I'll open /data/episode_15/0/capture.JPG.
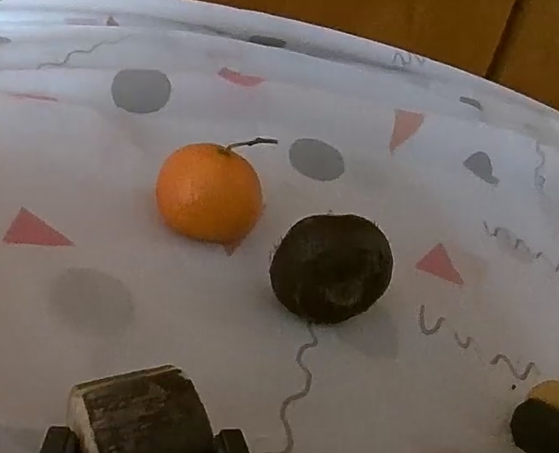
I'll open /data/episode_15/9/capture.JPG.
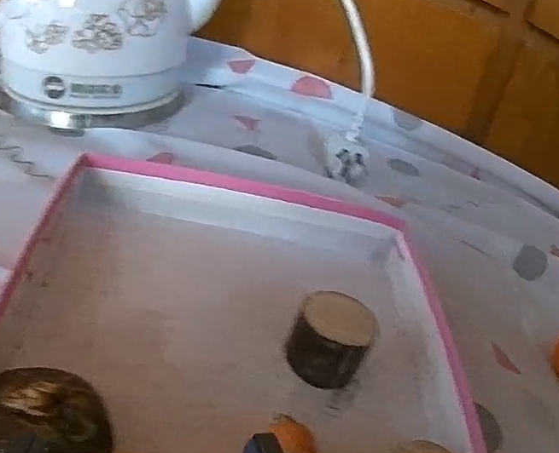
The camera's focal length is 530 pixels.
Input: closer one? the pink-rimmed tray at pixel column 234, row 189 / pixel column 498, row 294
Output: I'd say the pink-rimmed tray at pixel column 234, row 189.
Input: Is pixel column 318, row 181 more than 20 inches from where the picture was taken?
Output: no
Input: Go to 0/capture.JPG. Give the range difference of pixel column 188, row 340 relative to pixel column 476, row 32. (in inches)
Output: My estimate is -12.2 inches.
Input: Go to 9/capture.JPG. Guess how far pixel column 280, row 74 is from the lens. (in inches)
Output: Pixel column 280, row 74 sits about 18.2 inches away.
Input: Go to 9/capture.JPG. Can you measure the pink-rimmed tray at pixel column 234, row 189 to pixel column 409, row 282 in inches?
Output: Somewhere around 4.2 inches.
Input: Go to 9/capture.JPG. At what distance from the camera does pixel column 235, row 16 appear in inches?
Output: 18.8 inches, roughly.
